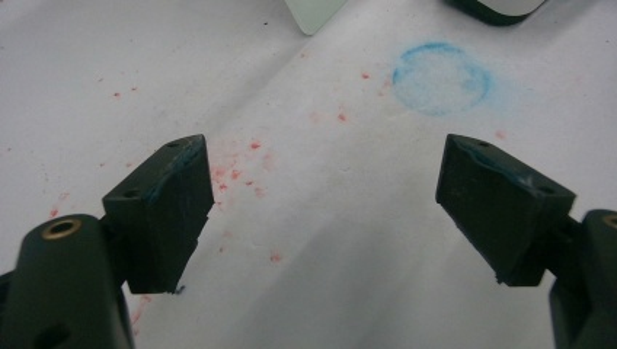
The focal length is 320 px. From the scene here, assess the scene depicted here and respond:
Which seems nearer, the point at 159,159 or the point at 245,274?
the point at 159,159

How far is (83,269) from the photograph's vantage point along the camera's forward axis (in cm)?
5.9

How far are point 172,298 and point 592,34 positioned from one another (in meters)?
0.23

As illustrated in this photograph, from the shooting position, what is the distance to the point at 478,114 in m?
0.14

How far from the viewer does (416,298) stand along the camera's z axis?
4.45 inches

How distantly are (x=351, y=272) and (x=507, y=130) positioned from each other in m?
0.09

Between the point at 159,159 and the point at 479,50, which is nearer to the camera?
the point at 159,159

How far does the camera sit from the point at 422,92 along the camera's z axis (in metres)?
0.16

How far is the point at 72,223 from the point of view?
0.07m

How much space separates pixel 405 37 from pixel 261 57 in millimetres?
85

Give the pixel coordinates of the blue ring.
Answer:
[440,80]

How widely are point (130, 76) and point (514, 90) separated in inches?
8.85

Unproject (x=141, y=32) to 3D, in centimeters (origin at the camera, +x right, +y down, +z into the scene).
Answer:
(-12.3, -10.5, 23.1)

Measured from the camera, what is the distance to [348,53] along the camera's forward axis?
0.590 ft

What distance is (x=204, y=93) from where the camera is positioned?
186mm

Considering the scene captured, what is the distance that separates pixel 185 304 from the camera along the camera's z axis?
12.7 cm

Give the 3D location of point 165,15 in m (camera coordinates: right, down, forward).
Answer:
(-0.108, -0.121, 0.237)

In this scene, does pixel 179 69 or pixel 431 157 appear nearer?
pixel 431 157
